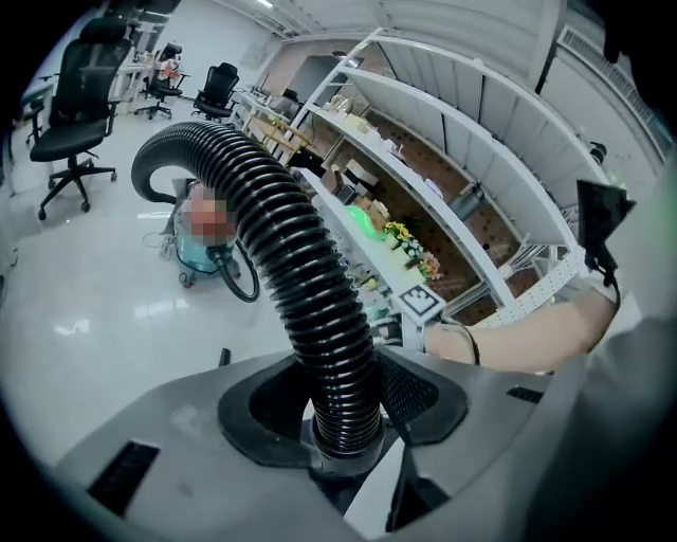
Pixel (394, 203) is how far from the camera? Measure in millimetres.
=> 1382
Point to the vacuum cleaner, then give the depth in millimetres.
=> (197, 255), 597 millimetres
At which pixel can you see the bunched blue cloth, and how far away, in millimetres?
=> Not in this picture
Range to pixel (232, 347)? Measure in millimetres.
=> 642
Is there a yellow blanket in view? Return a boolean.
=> False
